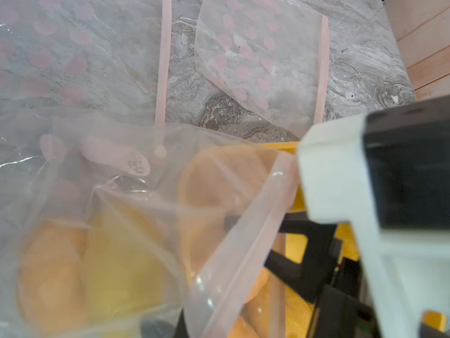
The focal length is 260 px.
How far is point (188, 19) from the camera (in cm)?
38.4
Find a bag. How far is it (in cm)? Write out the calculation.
Pixel: (262, 43)
Opposite edges: (200, 8), (326, 88)
Size in pixels = sqrt((326 - 200)**2 + (88 - 8)**2) = 149 px
True size ~ 24.6 cm
Depth = focal length * true size / size in pixels = 260 * 24.6 / 149 = 42.9 cm
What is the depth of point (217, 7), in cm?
40.7
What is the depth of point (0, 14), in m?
0.296
